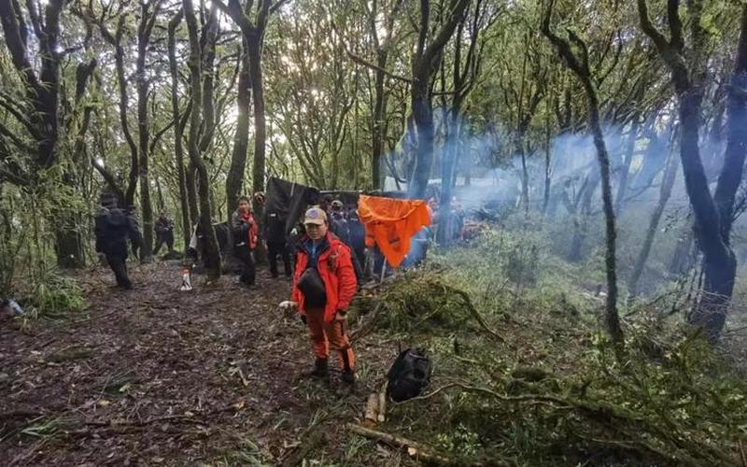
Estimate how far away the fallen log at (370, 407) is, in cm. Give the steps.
Opposite edges: (373, 393), (371, 425)
Real span ≈ 32.6 cm
Span in pixels = sqrt((373 - 371)^2 + (425 - 393)^2) = 32 px
Focal length ≈ 430 px
Depth = focal length * real span / span in pixels = 430 * 32.6 / 32 = 438.1 cm
